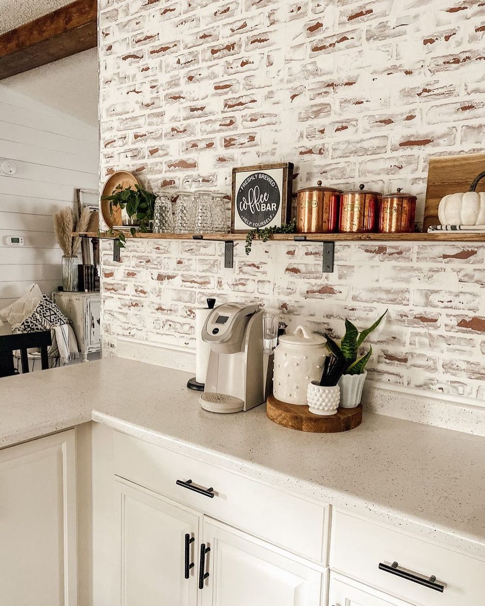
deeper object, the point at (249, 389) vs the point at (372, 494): the point at (249, 389)
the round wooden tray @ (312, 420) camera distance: 8.1 ft
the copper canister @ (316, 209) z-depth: 8.6 ft
